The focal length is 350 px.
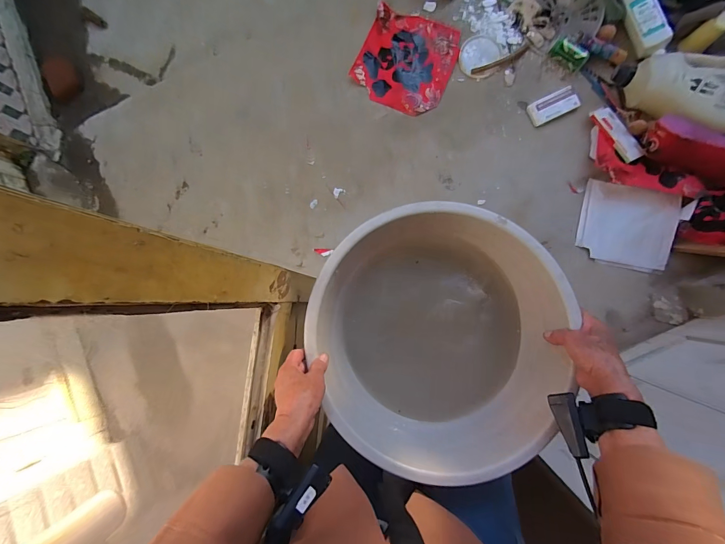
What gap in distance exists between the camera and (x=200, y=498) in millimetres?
324

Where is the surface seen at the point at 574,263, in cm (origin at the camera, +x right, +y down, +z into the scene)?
(66.9, -2.7, 109.8)

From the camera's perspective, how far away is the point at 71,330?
1.149 metres

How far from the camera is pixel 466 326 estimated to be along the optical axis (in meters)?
0.561

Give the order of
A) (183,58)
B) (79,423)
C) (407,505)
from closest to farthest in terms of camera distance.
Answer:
(407,505) → (79,423) → (183,58)

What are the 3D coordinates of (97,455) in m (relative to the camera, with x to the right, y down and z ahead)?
(-0.793, 0.551, 1.044)

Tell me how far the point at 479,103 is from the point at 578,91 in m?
0.319

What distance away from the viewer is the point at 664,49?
108.9 cm

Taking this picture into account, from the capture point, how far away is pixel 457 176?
1165 millimetres

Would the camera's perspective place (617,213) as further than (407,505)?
Yes

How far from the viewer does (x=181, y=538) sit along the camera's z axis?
0.961ft

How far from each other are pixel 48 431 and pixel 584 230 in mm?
1750

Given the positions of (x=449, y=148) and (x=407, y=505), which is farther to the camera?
(x=449, y=148)

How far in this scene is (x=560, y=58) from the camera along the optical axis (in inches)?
44.25

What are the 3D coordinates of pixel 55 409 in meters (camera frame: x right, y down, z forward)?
(-0.939, 0.421, 1.065)

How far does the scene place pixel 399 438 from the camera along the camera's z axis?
1.613 feet

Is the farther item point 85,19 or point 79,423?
point 85,19

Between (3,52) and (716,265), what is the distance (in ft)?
8.198

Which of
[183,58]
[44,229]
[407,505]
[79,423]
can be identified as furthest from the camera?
[183,58]

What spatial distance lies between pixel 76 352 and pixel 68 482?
1.303ft

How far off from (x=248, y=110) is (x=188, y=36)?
392 mm

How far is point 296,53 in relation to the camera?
47.68 inches

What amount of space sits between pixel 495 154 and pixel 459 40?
0.419 meters
